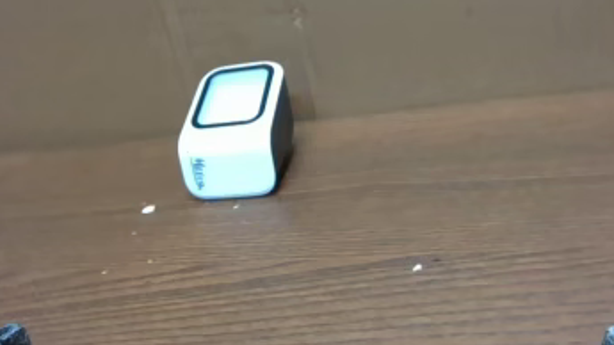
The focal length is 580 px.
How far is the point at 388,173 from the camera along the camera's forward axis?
515 mm

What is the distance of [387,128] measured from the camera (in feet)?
1.960

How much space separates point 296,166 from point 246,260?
0.147 m

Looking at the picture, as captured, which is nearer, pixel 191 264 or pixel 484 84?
pixel 191 264

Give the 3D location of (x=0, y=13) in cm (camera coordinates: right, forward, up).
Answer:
(-37.3, 69.3, 19.4)

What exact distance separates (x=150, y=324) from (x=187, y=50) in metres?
0.356

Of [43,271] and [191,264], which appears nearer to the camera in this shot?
[191,264]

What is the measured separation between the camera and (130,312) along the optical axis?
42.0 centimetres

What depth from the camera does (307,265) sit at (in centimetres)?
42.5

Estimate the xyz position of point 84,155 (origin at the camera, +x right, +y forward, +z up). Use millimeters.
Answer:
(-274, 711, 21)

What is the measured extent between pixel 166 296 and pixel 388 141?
263mm

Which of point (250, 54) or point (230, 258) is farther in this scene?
point (250, 54)

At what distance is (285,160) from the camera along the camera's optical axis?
1.901 ft

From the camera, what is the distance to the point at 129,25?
26.03 inches

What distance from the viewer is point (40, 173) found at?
0.689 m

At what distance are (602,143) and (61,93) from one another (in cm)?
62.0

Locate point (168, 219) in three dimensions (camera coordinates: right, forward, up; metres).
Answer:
(-0.126, 0.527, -0.042)

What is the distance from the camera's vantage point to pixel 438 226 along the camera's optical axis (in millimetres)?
433

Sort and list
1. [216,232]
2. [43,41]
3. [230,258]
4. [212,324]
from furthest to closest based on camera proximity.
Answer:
[43,41] → [216,232] → [230,258] → [212,324]

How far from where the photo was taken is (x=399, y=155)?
0.541 meters

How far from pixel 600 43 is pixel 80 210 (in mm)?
539

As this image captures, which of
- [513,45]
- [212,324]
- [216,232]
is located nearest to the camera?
[212,324]

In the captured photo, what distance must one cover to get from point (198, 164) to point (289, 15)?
200 millimetres
